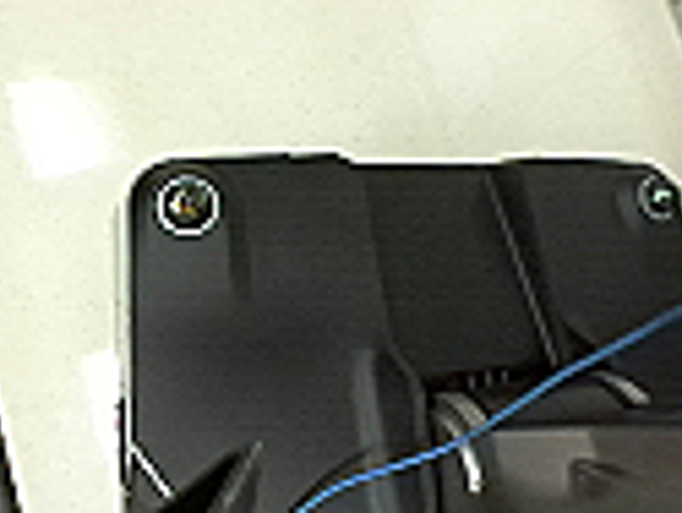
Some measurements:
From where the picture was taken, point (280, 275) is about 44 cm away.
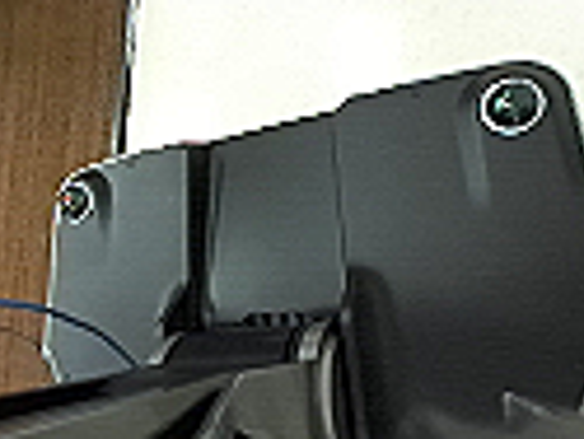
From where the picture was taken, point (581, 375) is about 33 cm away.
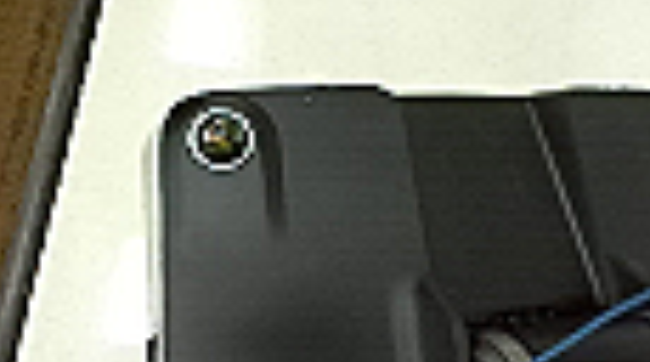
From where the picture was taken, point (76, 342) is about 66 cm away.
